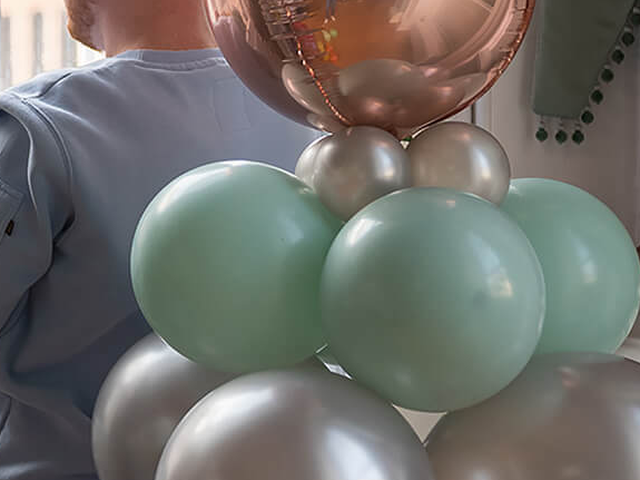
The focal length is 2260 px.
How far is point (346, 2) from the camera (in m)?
2.447
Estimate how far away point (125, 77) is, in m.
2.907
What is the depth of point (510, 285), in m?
2.324
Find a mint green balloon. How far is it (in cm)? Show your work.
Position in the image: (433, 299)
Edges: (345, 223), (517, 372)
Size in pixels = √((517 - 345)² + (372 - 223)²) = 228 px
Actual size ≈ 23.3 cm
Depth = focal length × actual size / size in pixels = 2260 × 23.3 / 228 = 231.0 cm
